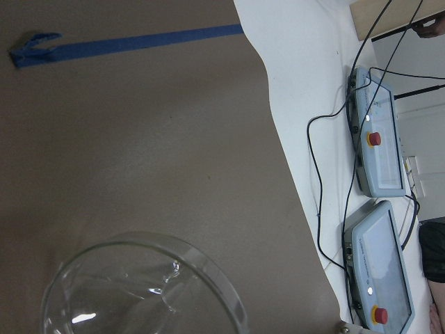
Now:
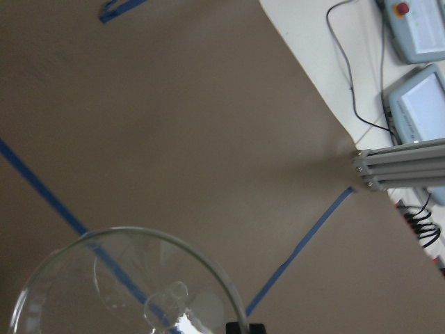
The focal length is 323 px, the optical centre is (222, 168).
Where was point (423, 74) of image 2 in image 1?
[380, 211]
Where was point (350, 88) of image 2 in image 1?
[318, 214]
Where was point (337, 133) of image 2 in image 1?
[324, 296]
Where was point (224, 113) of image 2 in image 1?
[195, 265]
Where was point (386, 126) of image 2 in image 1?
[342, 264]
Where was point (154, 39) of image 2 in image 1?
[110, 120]
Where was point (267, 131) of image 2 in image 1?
[247, 296]
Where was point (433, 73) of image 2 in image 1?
[387, 211]
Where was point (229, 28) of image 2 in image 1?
[227, 129]
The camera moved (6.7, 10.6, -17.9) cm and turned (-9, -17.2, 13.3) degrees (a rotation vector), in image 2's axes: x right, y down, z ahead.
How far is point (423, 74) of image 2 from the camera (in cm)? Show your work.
Same point in image 1: (380, 211)
Lens distortion: small
With the camera's turn undone = (380, 211) rotated by (9, 17.2, -13.3) degrees = (527, 105)
Shift in x = 527 − 423 = 104 px
Pixels from centre = 527 − 222 = 305 px
Depth = (focal length × move right − pixels from centre × move ahead) ÷ shift = (323 × 6.7 − 305 × (-17.9)) ÷ 104 = (2164.1 − (-5459.5)) ÷ 104 = 7623.6 ÷ 104 = 73.3 cm
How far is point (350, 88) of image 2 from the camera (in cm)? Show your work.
Same point in image 1: (318, 214)
Lens distortion: small
With the camera's turn undone = (318, 214) rotated by (9, 17.2, -13.3) degrees = (440, 127)
Shift in x = 440 − 350 = 90 px
Pixels from centre = 440 − 222 = 218 px
Depth = (focal length × move right − pixels from centre × move ahead) ÷ shift = (323 × 6.7 − 218 × (-17.9)) ÷ 90 = (2164.1 − (-3902.2)) ÷ 90 = 6066.3 ÷ 90 = 67.4 cm
